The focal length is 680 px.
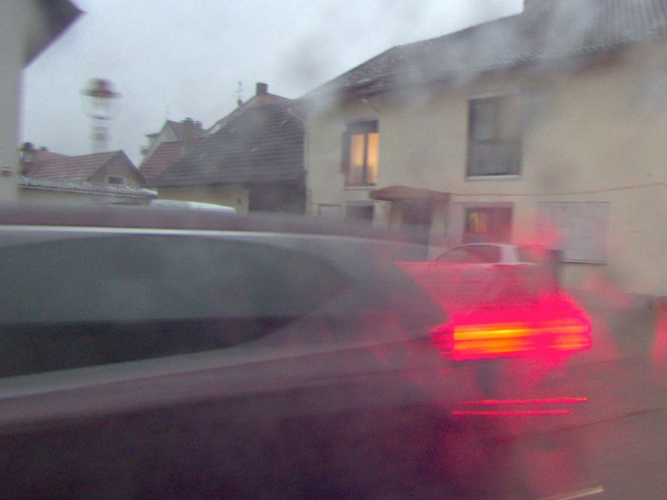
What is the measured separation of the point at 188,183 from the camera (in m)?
31.6

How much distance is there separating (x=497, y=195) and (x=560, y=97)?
2.94 m

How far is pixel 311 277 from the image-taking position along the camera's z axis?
7.95ft

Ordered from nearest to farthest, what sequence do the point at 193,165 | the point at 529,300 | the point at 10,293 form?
the point at 10,293
the point at 529,300
the point at 193,165

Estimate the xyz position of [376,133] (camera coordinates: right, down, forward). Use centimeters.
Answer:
(135, -345, 2102)

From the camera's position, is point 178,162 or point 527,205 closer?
point 527,205

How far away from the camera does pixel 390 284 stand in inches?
99.5

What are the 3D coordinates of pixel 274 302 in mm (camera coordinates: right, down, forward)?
(-190, 168, 2345)

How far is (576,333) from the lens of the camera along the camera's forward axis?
2.74 metres

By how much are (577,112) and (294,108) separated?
1203 cm

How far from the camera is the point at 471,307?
243 centimetres

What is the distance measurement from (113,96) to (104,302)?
11102 mm

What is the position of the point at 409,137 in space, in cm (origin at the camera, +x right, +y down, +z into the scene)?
(227, -324, 2015)

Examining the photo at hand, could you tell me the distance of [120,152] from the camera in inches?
1624

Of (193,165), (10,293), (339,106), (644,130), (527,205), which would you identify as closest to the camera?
(10,293)

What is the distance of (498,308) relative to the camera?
2.61 meters

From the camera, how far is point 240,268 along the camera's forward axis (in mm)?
2297

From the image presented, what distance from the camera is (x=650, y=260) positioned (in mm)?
14652

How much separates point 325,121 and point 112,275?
22963mm

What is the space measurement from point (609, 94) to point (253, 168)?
612 inches

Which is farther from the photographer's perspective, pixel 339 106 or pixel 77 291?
pixel 339 106

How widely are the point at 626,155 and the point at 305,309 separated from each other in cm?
1464

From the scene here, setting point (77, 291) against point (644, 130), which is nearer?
point (77, 291)
